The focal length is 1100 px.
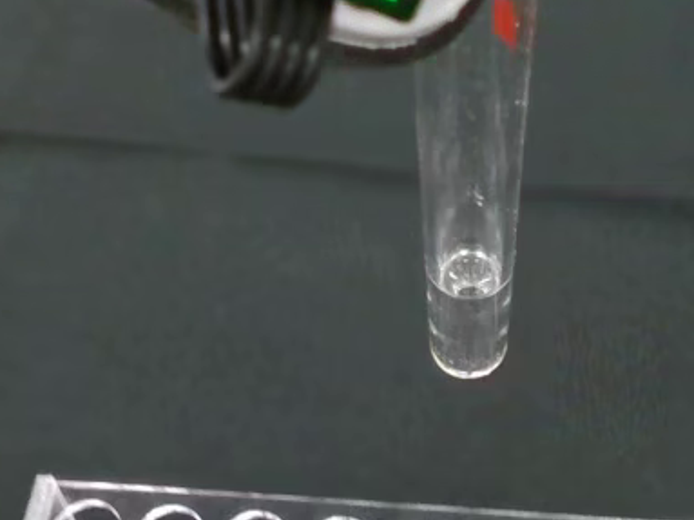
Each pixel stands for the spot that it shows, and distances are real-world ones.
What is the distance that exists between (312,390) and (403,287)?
0.199ft

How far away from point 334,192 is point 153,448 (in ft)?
0.469

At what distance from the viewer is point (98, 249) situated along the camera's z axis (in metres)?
0.467

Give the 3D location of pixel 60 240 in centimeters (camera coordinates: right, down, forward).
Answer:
(-12.2, -0.8, 47.1)

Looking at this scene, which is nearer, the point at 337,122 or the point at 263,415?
the point at 263,415

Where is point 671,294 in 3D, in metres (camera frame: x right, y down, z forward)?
(0.128, 0.014, 0.442)

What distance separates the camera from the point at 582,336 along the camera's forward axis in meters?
0.430

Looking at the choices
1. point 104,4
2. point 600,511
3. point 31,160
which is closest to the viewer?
point 600,511

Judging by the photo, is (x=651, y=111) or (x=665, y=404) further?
(x=651, y=111)

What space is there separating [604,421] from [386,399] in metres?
0.080

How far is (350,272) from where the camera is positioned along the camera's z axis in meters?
0.454

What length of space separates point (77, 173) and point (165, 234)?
0.058m

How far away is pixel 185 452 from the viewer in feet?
1.319

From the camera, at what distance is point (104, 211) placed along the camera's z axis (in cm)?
48.1

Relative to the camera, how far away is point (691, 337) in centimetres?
42.8

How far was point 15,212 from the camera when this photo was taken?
0.482 metres

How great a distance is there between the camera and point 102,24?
1.848 feet

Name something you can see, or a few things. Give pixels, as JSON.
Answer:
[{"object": "test tube", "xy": [470, 250]}]
